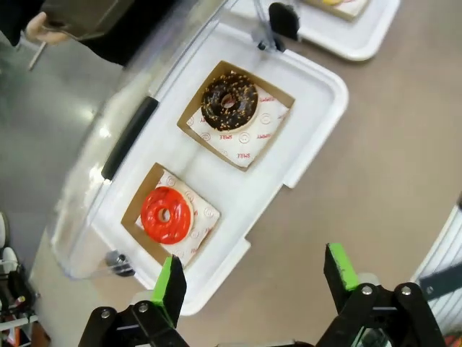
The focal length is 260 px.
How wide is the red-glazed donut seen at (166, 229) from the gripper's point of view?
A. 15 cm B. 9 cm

B. 9 cm

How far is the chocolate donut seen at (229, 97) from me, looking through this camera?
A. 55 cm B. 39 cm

B. 39 cm

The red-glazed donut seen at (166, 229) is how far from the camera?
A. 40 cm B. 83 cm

A. 40 cm

